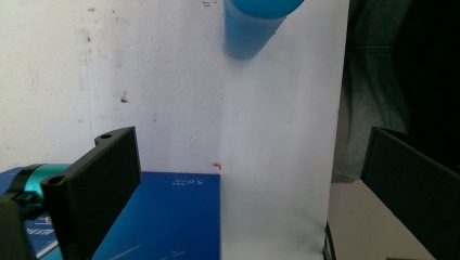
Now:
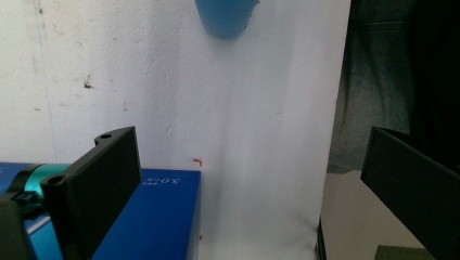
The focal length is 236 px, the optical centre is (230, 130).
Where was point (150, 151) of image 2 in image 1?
[175, 156]
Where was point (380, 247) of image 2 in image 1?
[388, 258]
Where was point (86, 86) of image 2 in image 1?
[122, 100]
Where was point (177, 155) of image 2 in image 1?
[199, 160]
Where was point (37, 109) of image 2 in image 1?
[80, 121]
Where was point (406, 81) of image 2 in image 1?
[400, 94]
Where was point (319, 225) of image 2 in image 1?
[327, 225]
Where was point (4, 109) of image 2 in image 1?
[53, 121]
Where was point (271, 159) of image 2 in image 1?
[282, 163]
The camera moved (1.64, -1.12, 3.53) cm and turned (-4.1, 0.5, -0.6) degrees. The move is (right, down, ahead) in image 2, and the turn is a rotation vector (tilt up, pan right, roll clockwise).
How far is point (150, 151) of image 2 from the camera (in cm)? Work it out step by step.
In image 1: (175, 156)
Lens distortion: small
Without the rotation = (175, 156) rotated by (4.1, -0.5, 0.6) degrees = (173, 138)
Disparity in x = 173 - 150 = 23 px
Pixels from centre = 173 - 230 = -57 px
Depth = (focal length × move right - pixels from centre × move ahead) / disparity = (236 × 1.64 - (-57) × 3.53) / 23 = (387.04 - (-201.21)) / 23 = 588.25 / 23 = 25.6 cm
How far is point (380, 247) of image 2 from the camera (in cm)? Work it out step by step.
In image 1: (388, 258)
Lens distortion: small
Without the rotation = (388, 258) rotated by (4.1, -0.5, 0.6) degrees = (378, 238)
Disparity in y = 238 - 247 = -9 px, too small to triangulate
Depth ≈ 104.9 cm
